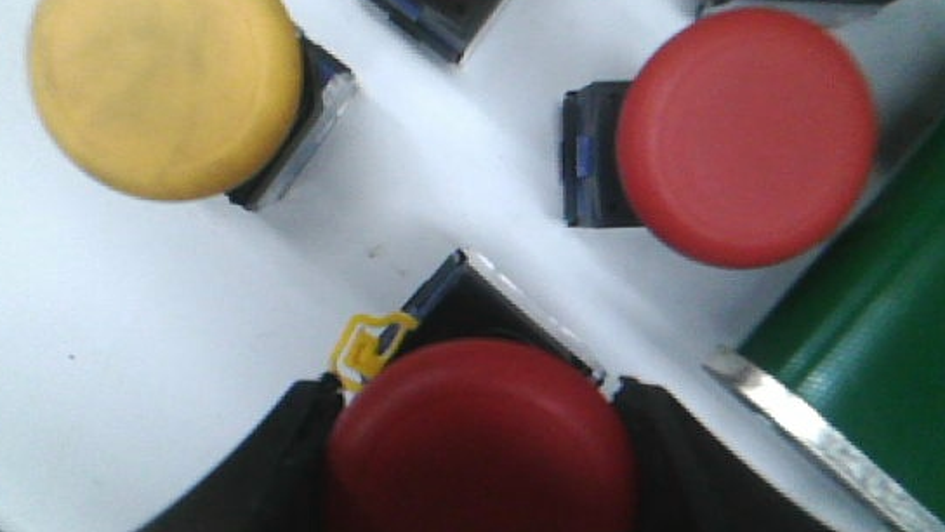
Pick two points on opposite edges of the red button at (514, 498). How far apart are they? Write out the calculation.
Actual size ≈ 3.8 cm
Edges: (327, 498), (634, 498)
Size in pixels = 634 − 327 = 307 px
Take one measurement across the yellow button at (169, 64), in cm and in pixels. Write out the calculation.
Actual size ≈ 3.8 cm
Edges: (30, 64), (303, 64)
Size in pixels = 303 − 30 = 273 px
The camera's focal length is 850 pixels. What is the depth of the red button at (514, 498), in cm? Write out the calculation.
Depth = focal length × actual size ÷ size in pixels = 850 × 3.8 ÷ 307 = 10.5 cm
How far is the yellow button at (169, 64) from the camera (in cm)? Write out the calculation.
Depth = focal length × actual size ÷ size in pixels = 850 × 3.8 ÷ 273 = 11.8 cm
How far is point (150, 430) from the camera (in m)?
0.200
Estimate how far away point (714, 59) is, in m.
0.124
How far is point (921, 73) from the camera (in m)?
0.199
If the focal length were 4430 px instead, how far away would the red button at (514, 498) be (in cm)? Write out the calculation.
Depth = focal length × actual size ÷ size in pixels = 4430 × 3.8 ÷ 307 = 54.8 cm
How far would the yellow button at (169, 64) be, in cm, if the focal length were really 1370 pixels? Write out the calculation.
Depth = focal length × actual size ÷ size in pixels = 1370 × 3.8 ÷ 273 = 19.1 cm
